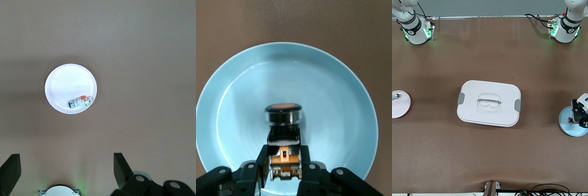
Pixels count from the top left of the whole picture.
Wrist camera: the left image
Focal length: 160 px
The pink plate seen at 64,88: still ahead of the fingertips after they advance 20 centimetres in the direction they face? Yes
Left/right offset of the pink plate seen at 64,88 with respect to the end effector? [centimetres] 3.2 centimetres left
